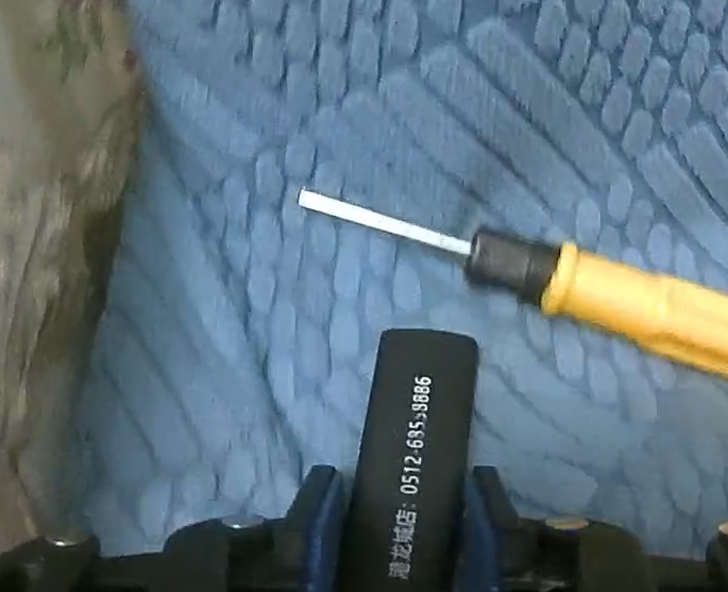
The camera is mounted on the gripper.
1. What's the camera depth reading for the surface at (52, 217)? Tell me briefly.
Somewhere near 186 millimeters.
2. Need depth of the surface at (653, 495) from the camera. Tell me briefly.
It's roughly 183 millimeters from the lens.
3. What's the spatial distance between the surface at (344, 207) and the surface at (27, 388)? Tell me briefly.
The distance is about 95 millimeters.
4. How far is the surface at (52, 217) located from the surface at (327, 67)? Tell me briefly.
The distance is about 79 millimeters.
